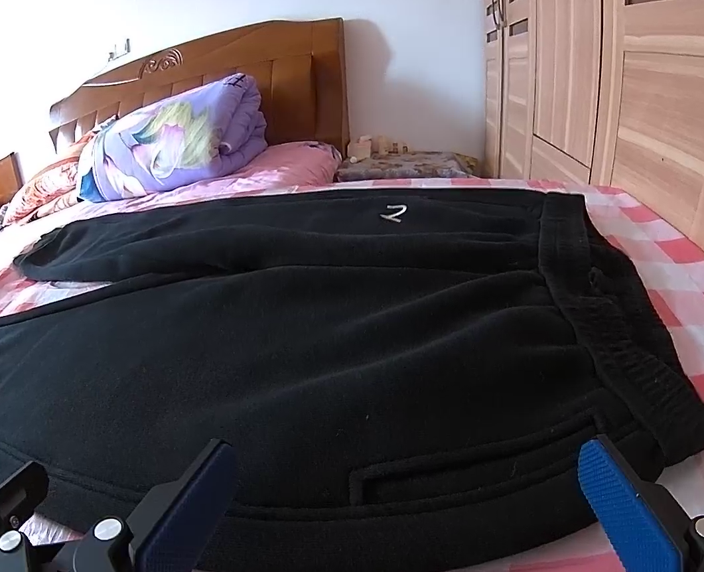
1. Which one is closer up, the spot at (451, 367) or the spot at (383, 307)?
A: the spot at (383, 307)
B: the spot at (451, 367)
B
2. Can you tell how far the spot at (392, 410) is from the camera?
A: 19.7 cm
B: 12.6 cm
A
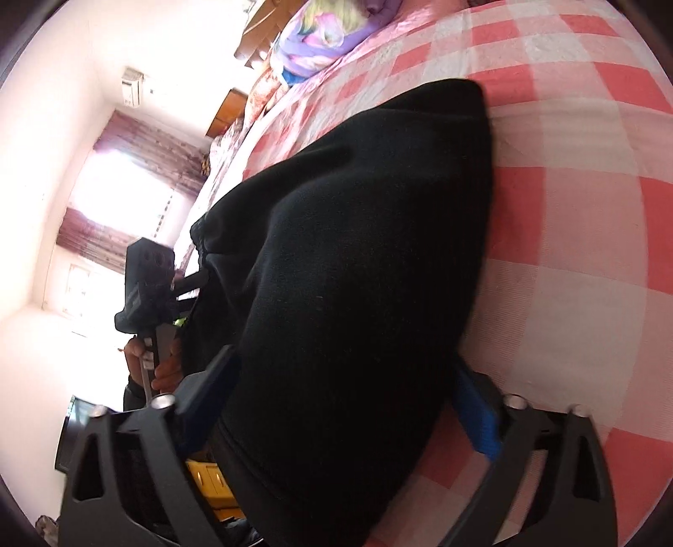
3. Which one is closer up, the spot at (191, 131) or the spot at (342, 351)?
A: the spot at (342, 351)
B: the spot at (191, 131)
A
4. Can you tell how far the spot at (311, 393) is from the camera?
A: 55.9 cm
B: 32.2 cm
C: 18.5 cm
D: 10.7 cm
D
